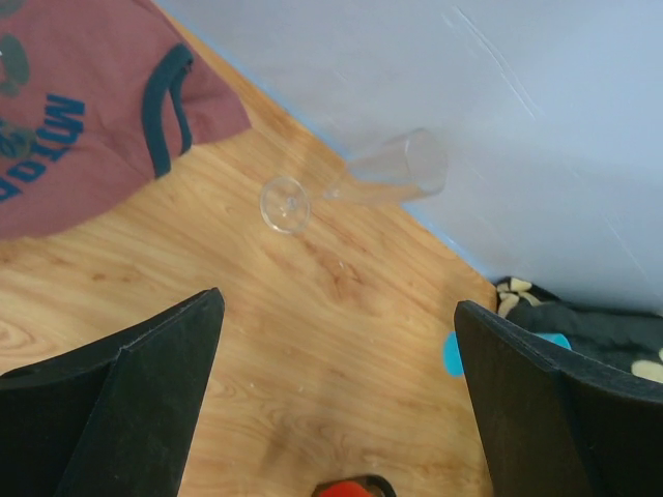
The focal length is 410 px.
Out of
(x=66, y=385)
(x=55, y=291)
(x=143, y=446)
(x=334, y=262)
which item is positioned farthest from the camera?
(x=334, y=262)

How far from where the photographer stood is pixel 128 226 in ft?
1.210

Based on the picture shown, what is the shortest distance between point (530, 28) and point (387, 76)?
0.135 metres

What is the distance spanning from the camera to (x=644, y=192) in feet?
1.462

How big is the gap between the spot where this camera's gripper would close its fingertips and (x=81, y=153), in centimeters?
28.1

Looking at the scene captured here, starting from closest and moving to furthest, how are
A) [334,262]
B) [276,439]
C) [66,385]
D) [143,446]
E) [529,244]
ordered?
[66,385]
[143,446]
[276,439]
[334,262]
[529,244]

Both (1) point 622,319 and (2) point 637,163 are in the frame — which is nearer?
(2) point 637,163

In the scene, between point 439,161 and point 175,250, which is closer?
point 439,161

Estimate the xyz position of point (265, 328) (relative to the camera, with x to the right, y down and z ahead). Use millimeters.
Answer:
(-80, 85, 450)

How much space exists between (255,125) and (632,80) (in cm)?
36.5

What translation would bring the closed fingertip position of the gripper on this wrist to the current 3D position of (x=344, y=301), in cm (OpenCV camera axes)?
(0.9, 4.6, 37.8)

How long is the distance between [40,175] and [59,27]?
0.402ft

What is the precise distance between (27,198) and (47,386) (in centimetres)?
29.6

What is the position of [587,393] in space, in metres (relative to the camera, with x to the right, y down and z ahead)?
(0.043, 0.024, 0.069)

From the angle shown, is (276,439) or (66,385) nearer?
(66,385)

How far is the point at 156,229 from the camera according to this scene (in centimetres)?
38.5

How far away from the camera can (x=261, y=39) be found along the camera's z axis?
0.410 meters

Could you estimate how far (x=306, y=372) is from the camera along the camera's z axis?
479 mm

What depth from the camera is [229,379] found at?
41.8 cm

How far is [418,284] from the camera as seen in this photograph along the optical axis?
62.4 centimetres

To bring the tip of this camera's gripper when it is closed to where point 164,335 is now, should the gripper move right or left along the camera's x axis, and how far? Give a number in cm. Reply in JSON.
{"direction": "left", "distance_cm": 4.3}

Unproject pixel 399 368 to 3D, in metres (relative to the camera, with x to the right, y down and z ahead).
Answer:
(0.088, 0.167, 0.582)

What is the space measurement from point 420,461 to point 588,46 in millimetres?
552

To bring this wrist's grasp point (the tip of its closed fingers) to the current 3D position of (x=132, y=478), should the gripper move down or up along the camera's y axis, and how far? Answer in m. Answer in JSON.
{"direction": "down", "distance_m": 0.032}

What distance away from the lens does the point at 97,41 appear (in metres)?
0.330

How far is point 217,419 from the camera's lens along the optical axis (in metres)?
0.406
